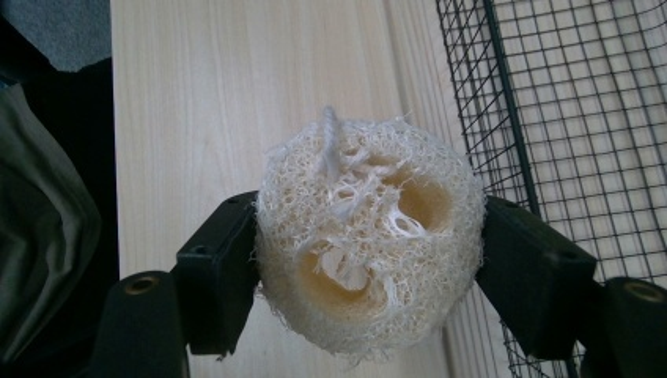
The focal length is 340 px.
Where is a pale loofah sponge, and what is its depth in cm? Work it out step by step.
Position in the image: (372, 197)
Edge pixels: (346, 355), (387, 121)
Size in the image = √((387 − 346)² + (355 − 121)²) = 238 px
Physical size ≈ 5.1 cm
Distance = focal length × physical size ÷ size in the image = 340 × 5.1 ÷ 238 = 7.3 cm
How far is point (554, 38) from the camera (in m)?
0.234
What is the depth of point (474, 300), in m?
0.213
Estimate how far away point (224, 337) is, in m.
0.070
